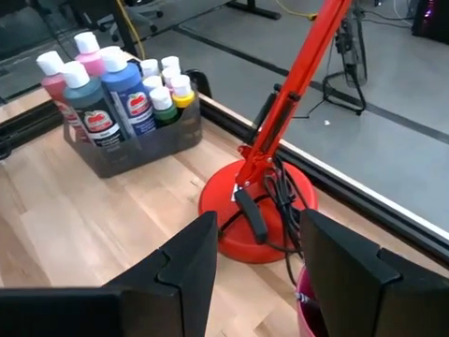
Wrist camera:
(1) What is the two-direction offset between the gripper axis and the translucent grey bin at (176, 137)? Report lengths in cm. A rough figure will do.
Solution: Shift 10 cm left and 6 cm down.
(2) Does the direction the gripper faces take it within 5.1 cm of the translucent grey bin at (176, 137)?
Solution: no
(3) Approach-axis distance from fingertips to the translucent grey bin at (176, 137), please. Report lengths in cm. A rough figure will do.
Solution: The translucent grey bin at (176, 137): 35 cm.
